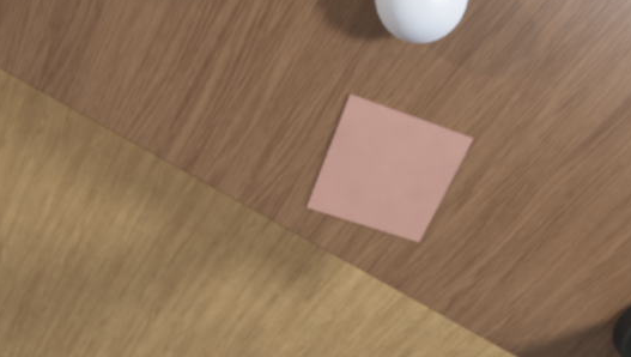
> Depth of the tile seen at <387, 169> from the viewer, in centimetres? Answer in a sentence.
The z-distance from the camera to the tile seen at <387, 169> is 40.6 centimetres.
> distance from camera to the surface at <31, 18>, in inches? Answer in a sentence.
From the lens, the surface at <31, 18> is about 14.5 inches away.
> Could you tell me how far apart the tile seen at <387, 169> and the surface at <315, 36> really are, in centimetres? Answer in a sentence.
The 3D distance between the tile seen at <387, 169> and the surface at <315, 36> comes to 11.4 centimetres.
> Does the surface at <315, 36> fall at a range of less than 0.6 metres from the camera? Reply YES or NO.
YES
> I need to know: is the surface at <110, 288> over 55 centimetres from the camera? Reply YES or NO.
YES
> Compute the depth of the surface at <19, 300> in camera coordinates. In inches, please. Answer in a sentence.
The z-distance from the camera to the surface at <19, 300> is 54.8 inches.
